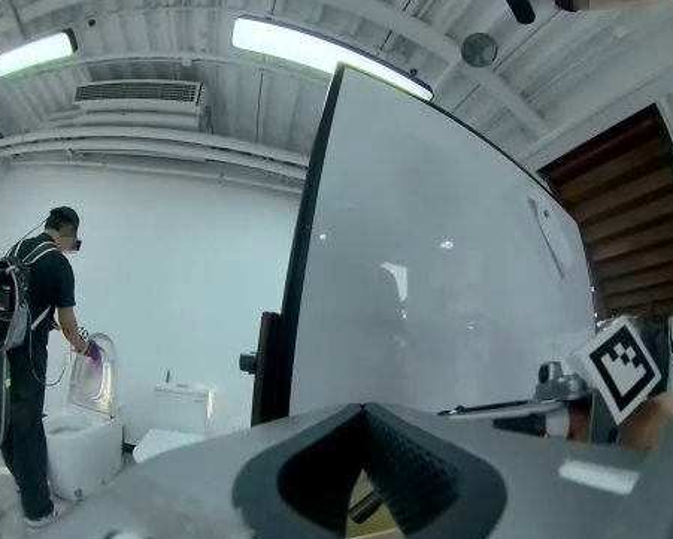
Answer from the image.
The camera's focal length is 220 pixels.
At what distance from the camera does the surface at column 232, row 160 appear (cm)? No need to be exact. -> 185 cm
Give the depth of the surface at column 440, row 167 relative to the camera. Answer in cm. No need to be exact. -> 42 cm
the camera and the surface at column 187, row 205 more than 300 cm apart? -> no
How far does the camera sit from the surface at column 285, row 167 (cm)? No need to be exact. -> 201 cm
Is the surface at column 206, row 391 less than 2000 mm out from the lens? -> yes
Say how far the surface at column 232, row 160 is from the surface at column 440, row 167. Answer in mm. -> 1985 mm
